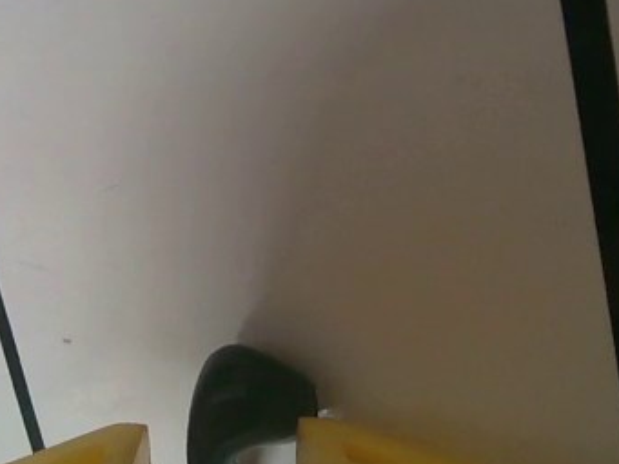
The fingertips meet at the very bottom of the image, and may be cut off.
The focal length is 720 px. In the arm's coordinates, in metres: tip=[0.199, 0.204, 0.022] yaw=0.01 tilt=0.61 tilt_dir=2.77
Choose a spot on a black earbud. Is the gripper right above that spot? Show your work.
Black earbud: pixel (231, 414)
Where the gripper would land: (226, 456)
Error right in the image ≈ 0.001 m
Error up in the image ≈ 0.005 m
Image right, in the arm's axes = (cos(yaw), sin(yaw)) = (cos(0.01), sin(0.01)) = (1.000, 0.010)
Image up, in the arm's axes = (-sin(yaw), cos(yaw)) = (-0.010, 1.000)
Move = error right × image right + error up × image up = 0.001 × (1.000, 0.010) + 0.005 × (-0.010, 1.000) = (0.001, 0.005) m
Target = tip + move = (0.199, 0.204) + (0.001, 0.005) = (0.200, 0.209) m
Length of the move = √(0.001² + 0.005²) = 0.005 m
Lined up (within 0.02 m)? 0.005 < 0.02, so yes
